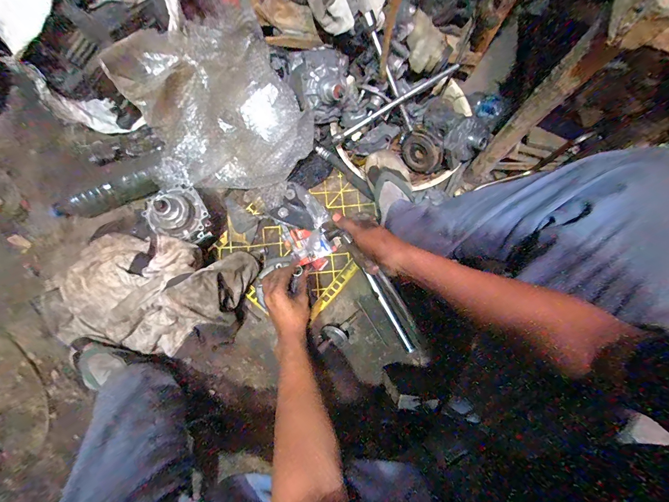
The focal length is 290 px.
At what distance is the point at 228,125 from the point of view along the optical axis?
0.66 m

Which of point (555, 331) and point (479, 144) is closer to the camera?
point (555, 331)

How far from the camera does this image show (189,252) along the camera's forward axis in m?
0.60

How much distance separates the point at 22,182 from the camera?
745 millimetres

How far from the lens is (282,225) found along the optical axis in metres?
0.74

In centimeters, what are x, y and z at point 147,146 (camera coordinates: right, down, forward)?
(-47.9, -26.9, 75.1)

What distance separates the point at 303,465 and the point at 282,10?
99.5cm

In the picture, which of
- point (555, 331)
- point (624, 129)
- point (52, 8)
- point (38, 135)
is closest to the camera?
point (555, 331)

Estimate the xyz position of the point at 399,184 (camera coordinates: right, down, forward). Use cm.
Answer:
(15.3, -15.8, 68.6)

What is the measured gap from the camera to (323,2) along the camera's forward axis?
63.9 centimetres

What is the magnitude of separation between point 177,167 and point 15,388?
24.55 inches

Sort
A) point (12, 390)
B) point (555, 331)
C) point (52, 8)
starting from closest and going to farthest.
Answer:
1. point (555, 331)
2. point (52, 8)
3. point (12, 390)

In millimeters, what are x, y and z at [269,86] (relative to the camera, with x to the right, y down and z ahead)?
(-138, -350, 618)

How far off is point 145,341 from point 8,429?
38.1cm

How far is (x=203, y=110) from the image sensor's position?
2.245ft

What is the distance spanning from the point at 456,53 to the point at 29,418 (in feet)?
4.49

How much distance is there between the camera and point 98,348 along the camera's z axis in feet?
2.13

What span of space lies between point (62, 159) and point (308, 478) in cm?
94.4

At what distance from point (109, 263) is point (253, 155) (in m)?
0.40

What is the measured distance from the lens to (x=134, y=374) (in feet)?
1.91

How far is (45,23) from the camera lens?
0.57 meters

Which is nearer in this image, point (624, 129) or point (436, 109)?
point (624, 129)

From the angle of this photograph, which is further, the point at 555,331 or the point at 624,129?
the point at 624,129
